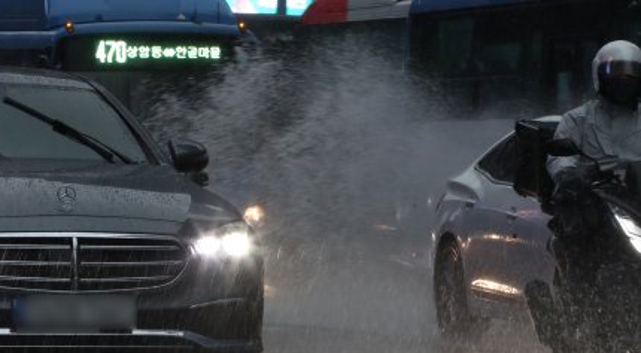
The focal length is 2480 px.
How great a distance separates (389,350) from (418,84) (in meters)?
11.5

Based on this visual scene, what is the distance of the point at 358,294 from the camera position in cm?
2185

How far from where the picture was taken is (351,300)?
20.9 m

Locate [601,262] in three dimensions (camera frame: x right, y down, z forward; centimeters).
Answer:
(140, 43, 1240)

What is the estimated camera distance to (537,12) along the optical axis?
2322 centimetres

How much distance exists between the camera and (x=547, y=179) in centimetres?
1307

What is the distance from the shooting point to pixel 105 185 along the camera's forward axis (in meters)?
10.6

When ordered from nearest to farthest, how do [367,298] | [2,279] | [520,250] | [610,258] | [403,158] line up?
[2,279] < [610,258] < [520,250] < [367,298] < [403,158]

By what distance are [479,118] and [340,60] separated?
16.7 feet

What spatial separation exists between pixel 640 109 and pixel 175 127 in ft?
50.1

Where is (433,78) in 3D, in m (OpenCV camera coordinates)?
(1.16, -1.02, 25.67)

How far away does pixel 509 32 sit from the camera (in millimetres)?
23758

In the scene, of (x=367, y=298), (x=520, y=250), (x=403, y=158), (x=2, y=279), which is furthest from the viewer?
(x=403, y=158)

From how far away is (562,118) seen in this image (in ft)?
43.0

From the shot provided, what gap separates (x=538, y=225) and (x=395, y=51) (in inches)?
548

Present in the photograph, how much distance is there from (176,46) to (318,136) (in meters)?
1.92

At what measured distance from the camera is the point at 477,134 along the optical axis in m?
23.2

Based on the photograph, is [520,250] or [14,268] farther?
[520,250]

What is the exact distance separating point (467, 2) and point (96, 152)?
45.5 ft

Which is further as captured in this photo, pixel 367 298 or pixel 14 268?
pixel 367 298

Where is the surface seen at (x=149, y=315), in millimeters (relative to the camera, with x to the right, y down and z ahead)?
(-700, 569, 10156)

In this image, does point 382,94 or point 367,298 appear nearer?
point 367,298

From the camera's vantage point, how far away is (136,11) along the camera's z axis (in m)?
27.8
